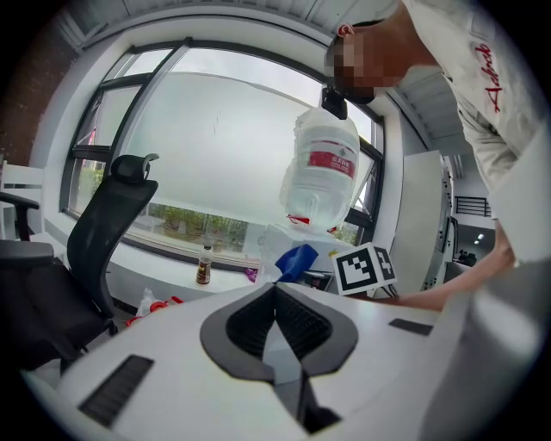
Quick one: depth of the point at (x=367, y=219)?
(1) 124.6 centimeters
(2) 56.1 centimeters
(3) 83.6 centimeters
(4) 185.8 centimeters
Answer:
1
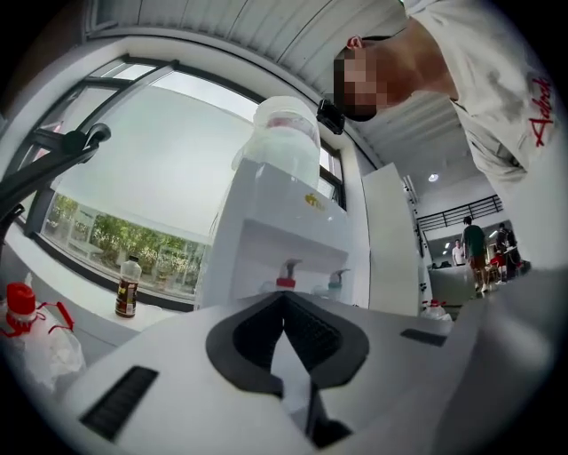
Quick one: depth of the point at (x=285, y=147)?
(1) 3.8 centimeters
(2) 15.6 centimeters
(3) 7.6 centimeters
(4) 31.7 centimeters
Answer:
4
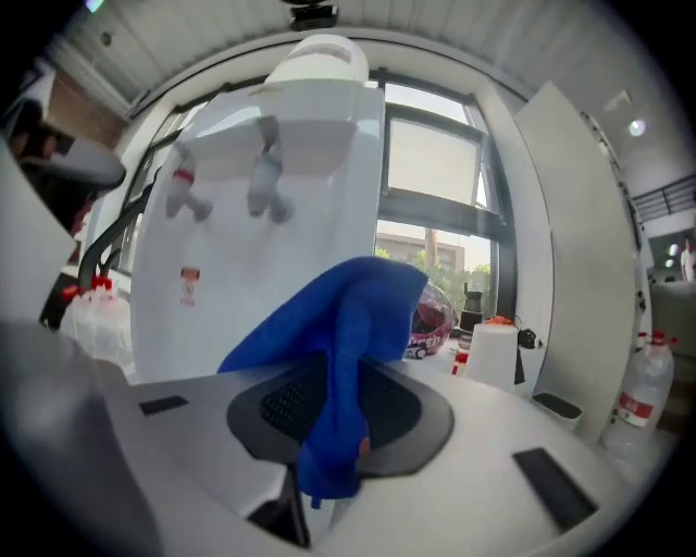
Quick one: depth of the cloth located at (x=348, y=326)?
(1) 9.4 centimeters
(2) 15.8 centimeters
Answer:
1
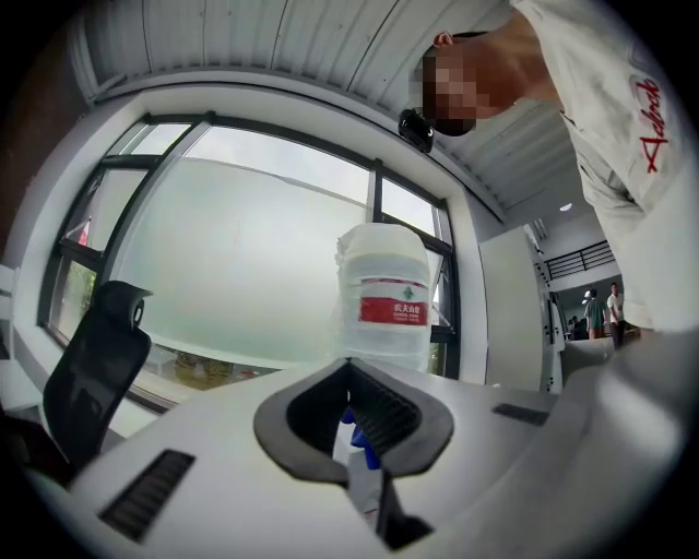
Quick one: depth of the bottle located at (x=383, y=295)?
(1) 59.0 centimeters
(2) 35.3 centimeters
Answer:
2
